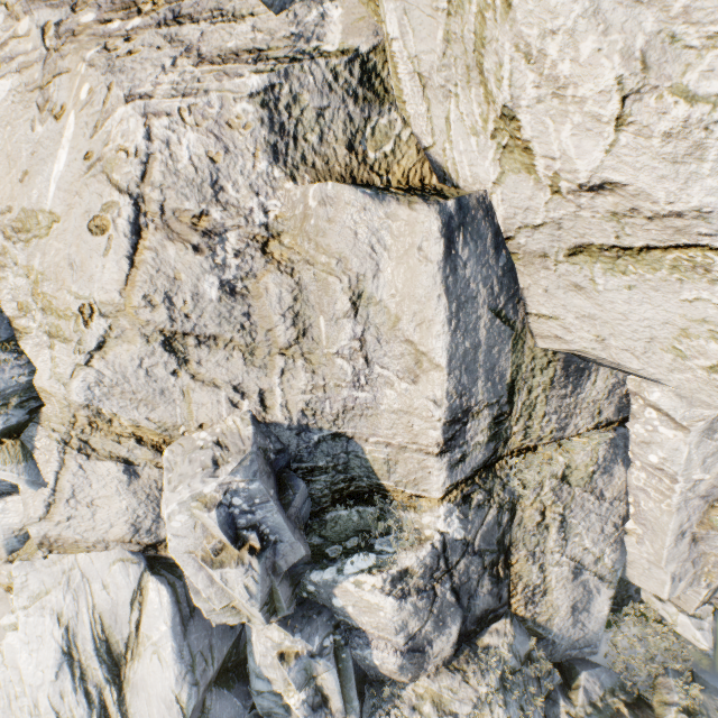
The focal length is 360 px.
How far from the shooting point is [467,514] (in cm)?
741

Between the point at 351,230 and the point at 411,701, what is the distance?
1044cm

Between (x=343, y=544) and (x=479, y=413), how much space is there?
3.97 metres

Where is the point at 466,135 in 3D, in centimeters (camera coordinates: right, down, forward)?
(150, -313, 503)

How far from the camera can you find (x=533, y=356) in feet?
22.3

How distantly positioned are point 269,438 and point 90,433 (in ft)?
11.6

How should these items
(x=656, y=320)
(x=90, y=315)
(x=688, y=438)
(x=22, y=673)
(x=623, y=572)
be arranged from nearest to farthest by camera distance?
(x=656, y=320) → (x=90, y=315) → (x=688, y=438) → (x=22, y=673) → (x=623, y=572)

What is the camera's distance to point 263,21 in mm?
5383

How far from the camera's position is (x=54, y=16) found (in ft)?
19.0

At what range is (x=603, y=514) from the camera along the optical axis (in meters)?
8.38

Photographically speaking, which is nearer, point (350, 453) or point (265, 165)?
point (265, 165)

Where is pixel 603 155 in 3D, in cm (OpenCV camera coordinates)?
(278, -232, 409)

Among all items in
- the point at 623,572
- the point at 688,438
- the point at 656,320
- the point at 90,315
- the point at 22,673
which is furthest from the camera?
the point at 623,572

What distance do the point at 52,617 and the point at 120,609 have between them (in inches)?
52.8

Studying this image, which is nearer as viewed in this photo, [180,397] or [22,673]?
[180,397]

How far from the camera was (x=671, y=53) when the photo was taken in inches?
130

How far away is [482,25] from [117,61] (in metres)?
5.41

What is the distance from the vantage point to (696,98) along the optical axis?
3.42 meters

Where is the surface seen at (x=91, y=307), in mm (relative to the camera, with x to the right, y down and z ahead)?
(-4574, -873, 6137)

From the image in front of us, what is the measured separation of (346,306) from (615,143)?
13.0ft

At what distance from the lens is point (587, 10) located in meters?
3.30

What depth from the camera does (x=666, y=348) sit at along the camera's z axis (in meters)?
5.30

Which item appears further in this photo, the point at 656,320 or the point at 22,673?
the point at 22,673
